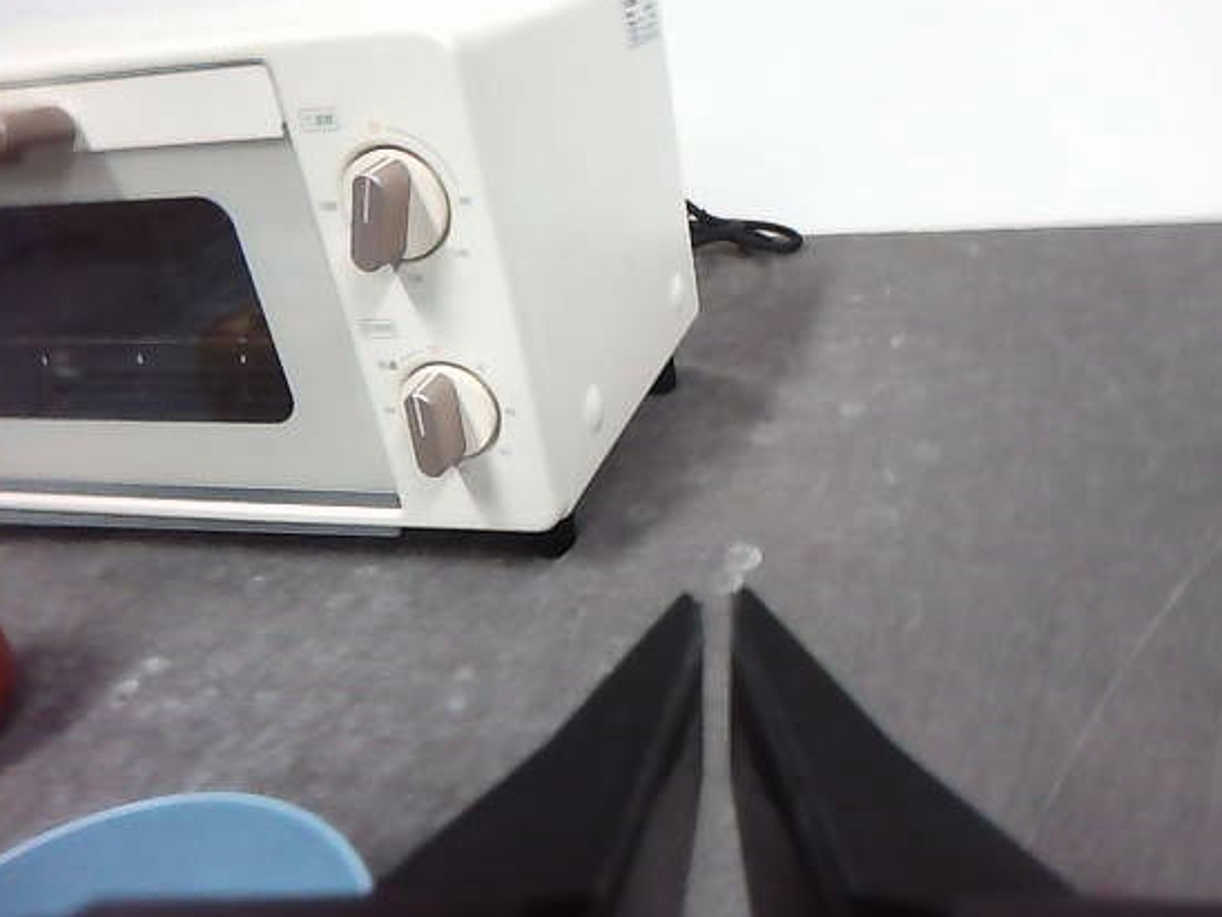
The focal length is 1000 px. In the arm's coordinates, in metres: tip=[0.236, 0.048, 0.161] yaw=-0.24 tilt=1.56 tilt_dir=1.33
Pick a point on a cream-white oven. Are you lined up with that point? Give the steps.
Cream-white oven: pixel (340, 266)
Where the gripper would land if it went straight down: below the picture
Offset right in the picture ≈ -0.125 m
Offset up in the picture ≈ 0.223 m
Picture right, in the arm's axes = (cos(yaw), sin(yaw)) = (cos(-0.24), sin(-0.24)) = (0.971, -0.238)
Picture up, in the arm's axes = (-sin(yaw), cos(yaw)) = (0.238, 0.971)
Move = offset right × picture right + offset up × picture up = -0.125 × (0.971, -0.238) + 0.223 × (0.238, 0.971) = (-0.068, 0.246) m
Target = tip + move = (0.236, 0.048) + (-0.068, 0.246) = (0.168, 0.294) m
Length of the move = √((-0.068)² + 0.246²) = 0.255 m
Lined up (within 0.02 m)? 0.255 ≥ 0.02, so no
